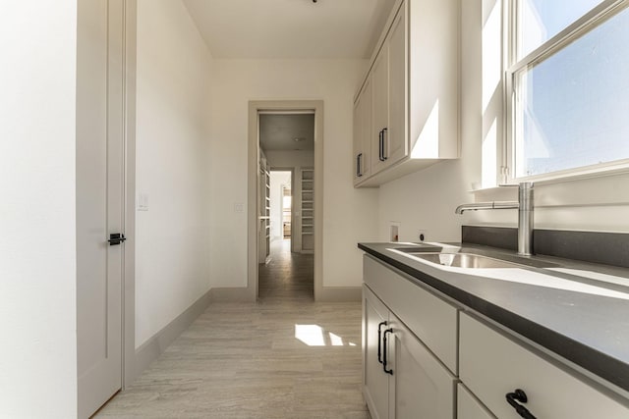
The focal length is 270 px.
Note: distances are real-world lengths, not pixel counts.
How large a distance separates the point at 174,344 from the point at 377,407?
166cm

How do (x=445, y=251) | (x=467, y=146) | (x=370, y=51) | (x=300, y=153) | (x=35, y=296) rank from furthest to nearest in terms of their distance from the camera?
1. (x=300, y=153)
2. (x=370, y=51)
3. (x=467, y=146)
4. (x=445, y=251)
5. (x=35, y=296)

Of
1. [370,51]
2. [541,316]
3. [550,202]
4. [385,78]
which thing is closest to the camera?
[541,316]

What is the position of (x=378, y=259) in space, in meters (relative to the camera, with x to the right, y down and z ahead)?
(0.29, 0.22, 1.21)

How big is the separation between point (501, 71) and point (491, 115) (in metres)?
0.22

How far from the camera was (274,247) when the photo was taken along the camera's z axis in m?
8.37

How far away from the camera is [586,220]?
934 mm

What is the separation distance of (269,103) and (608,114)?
2.87 m

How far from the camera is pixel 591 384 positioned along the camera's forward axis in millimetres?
335

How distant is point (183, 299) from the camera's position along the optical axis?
240 centimetres

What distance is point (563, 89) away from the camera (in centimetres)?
110

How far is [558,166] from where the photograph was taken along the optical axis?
3.63ft

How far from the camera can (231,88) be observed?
3.19 m

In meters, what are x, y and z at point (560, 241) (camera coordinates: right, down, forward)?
(0.90, 0.12, 1.00)

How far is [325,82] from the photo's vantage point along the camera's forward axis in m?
3.21

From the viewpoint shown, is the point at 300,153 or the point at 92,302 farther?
the point at 300,153

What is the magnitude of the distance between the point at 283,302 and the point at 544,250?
2600 millimetres

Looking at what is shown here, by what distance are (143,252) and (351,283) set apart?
2189 millimetres

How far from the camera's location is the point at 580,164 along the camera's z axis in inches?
40.0

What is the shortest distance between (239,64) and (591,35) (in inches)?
121

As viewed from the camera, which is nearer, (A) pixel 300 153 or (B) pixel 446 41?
(B) pixel 446 41

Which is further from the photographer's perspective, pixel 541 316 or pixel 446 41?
pixel 446 41

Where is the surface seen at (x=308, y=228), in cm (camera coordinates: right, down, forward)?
(-17, 51, 743)
